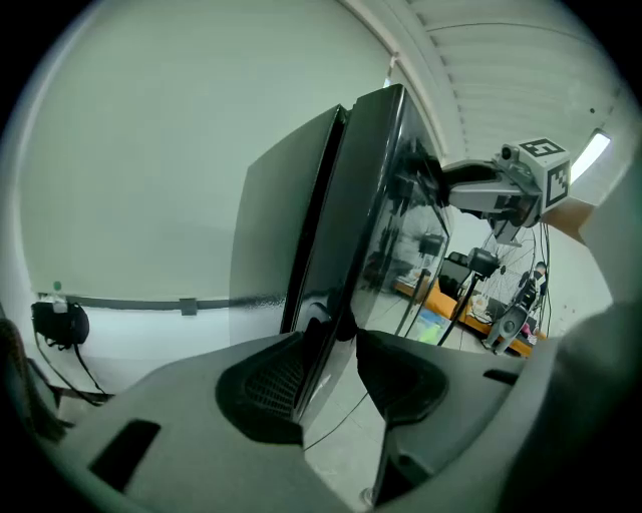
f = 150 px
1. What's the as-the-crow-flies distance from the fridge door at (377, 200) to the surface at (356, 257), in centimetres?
3.0 centimeters
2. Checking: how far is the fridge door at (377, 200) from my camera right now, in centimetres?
7.0 centimeters
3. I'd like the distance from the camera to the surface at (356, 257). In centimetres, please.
7.6 centimeters
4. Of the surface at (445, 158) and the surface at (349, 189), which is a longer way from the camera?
The surface at (445, 158)
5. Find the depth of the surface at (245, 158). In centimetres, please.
50.4 centimeters
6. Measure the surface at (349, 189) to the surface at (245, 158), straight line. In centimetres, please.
64.4 centimeters
